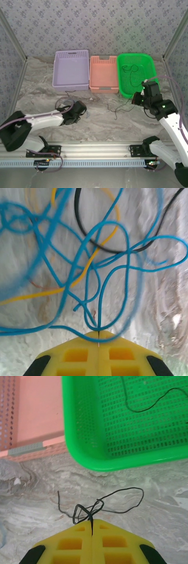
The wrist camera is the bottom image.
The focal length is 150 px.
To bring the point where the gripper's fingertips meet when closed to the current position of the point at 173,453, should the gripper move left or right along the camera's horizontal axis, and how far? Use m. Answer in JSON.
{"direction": "right", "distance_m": 0.099}

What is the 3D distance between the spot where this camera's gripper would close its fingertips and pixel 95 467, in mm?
128

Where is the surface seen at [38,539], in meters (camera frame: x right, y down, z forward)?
(-0.119, 0.150, 0.322)

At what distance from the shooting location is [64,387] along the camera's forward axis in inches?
10.30

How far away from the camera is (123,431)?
0.31 metres

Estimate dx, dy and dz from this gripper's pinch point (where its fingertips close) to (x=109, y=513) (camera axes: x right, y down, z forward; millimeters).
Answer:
(30, 46, 197)

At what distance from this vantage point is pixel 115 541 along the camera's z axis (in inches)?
2.85

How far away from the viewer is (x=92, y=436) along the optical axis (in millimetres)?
303

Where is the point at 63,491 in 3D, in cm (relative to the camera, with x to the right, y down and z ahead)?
(-6.6, 4.6, 32.9)

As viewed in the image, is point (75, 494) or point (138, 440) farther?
point (75, 494)

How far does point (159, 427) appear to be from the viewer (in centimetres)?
29.1

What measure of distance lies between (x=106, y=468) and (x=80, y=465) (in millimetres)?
129

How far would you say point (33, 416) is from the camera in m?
0.40

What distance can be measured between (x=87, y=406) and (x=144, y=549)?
0.30 metres

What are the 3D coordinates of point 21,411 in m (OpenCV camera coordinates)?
(-0.200, -0.160, 0.414)

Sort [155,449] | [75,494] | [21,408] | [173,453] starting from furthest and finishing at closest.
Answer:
[21,408] → [75,494] → [155,449] → [173,453]

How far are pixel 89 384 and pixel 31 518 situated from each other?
32.3 centimetres

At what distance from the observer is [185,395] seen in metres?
0.29

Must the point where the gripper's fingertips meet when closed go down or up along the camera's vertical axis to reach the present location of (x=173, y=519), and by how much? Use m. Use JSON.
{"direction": "down", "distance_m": 0.047}

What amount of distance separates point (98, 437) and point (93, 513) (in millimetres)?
152

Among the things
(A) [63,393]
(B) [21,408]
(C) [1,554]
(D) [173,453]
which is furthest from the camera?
(B) [21,408]

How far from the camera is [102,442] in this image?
0.32 meters

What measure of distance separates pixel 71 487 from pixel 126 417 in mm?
186

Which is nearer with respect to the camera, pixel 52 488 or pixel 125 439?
pixel 125 439

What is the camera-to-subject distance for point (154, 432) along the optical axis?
0.29 m

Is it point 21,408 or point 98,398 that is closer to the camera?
point 98,398

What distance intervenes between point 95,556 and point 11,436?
1.322 ft
